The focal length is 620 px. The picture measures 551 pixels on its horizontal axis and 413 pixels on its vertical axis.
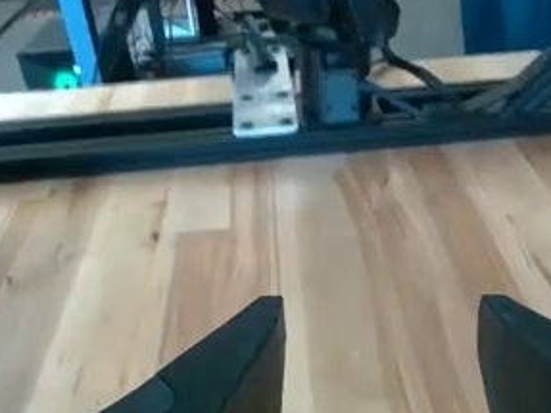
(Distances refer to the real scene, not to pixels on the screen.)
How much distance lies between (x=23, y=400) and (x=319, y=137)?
0.891 ft

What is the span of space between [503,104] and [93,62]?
49.38 inches

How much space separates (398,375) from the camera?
11.49 inches

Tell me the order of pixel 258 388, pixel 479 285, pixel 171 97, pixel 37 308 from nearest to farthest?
pixel 258 388, pixel 479 285, pixel 37 308, pixel 171 97

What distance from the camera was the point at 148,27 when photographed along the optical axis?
2.46 meters

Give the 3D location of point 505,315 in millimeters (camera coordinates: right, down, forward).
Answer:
(36, 17, 93)

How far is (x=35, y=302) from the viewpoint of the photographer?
36.7cm

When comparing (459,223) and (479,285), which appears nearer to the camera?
(479,285)

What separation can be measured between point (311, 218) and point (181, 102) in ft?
0.73

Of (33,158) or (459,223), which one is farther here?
(33,158)

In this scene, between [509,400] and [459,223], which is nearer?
[509,400]

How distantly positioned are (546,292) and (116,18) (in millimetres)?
1719

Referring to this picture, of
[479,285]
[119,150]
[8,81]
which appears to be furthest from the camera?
[8,81]

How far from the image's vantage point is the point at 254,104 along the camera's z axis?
1.689 feet

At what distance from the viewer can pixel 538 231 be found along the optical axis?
375 mm

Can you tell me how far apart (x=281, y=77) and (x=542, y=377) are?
1.631ft

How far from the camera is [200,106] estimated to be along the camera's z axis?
53.0cm

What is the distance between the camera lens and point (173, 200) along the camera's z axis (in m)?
0.45

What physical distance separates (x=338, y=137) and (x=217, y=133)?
0.305 ft

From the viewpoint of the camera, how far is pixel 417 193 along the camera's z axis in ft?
1.40

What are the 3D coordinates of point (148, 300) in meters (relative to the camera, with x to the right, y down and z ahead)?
(-0.071, 0.053, 0.359)

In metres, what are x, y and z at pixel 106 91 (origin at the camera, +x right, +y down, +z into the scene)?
(-0.162, -0.112, 0.624)

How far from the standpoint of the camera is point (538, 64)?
1.505ft
